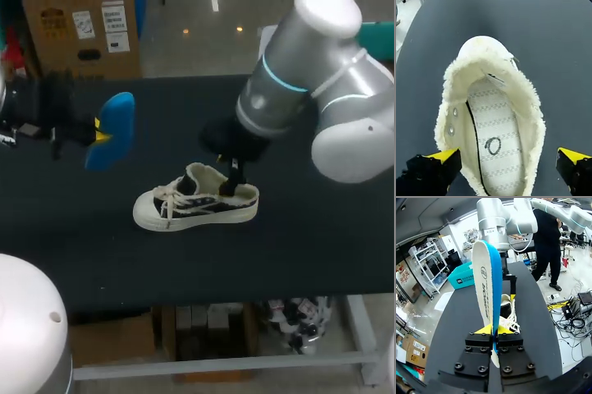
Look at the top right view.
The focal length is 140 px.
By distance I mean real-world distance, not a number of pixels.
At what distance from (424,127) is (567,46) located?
1.087 feet

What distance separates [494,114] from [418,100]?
134mm

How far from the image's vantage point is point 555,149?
0.19 metres

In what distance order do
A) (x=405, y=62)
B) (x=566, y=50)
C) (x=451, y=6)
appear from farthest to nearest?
(x=451, y=6) > (x=566, y=50) > (x=405, y=62)

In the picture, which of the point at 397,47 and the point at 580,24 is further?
the point at 397,47

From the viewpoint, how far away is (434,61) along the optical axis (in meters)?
0.24

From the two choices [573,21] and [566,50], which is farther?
[573,21]

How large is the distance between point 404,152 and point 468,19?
30.3 centimetres

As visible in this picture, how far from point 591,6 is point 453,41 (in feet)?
1.93

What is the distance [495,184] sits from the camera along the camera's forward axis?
0.531 ft

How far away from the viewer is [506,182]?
16.3 cm

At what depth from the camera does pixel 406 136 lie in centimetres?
18.9

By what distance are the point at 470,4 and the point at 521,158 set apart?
0.38 metres

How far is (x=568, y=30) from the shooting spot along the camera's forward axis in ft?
0.95

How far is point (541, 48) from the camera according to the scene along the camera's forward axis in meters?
0.26

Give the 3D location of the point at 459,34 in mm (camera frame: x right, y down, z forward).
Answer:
(-76, -135, 261)

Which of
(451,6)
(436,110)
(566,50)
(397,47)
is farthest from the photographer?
(397,47)

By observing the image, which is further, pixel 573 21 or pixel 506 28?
pixel 573 21

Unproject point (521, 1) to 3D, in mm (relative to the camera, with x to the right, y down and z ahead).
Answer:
(72, -286, 321)

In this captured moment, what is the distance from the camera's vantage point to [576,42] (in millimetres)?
275

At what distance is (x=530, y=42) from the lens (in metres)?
0.26

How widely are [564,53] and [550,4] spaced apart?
0.21 metres

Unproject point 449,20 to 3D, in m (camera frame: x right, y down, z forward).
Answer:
(-0.112, -0.185, 0.277)
